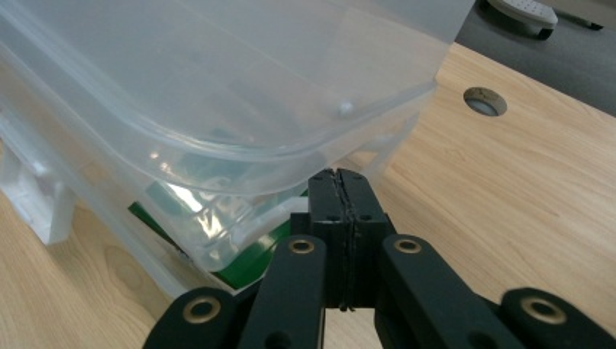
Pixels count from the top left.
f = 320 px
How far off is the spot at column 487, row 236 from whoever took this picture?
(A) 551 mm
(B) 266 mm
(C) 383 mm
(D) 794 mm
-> (B)
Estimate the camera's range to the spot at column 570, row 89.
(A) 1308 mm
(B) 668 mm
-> (A)
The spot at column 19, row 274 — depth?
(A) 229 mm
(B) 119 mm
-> (A)
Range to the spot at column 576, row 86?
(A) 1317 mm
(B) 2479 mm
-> (A)
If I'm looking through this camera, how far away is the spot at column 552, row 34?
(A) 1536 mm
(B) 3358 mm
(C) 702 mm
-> (A)
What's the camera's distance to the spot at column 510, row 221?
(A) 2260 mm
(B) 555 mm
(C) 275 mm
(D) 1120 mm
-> (C)
